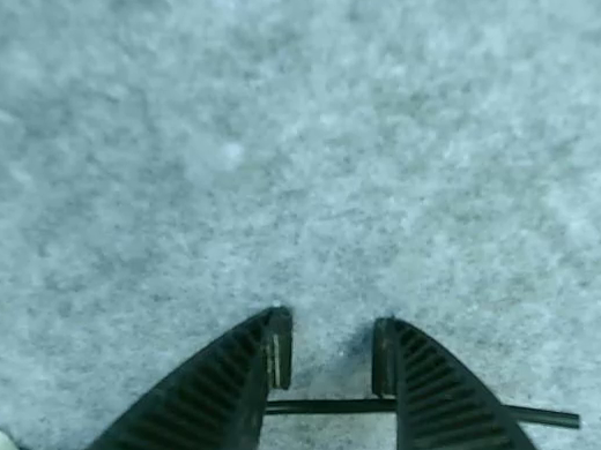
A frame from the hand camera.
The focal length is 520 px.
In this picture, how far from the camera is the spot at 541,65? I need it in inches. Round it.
3 inches, roughly.
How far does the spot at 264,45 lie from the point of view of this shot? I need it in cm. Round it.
9 centimetres.
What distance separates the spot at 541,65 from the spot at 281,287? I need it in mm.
The distance is about 66 millimetres.
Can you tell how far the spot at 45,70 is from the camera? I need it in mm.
Maybe 89 millimetres.
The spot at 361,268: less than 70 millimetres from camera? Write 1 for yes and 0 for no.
0
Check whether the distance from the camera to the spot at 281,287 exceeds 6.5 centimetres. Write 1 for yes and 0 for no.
1
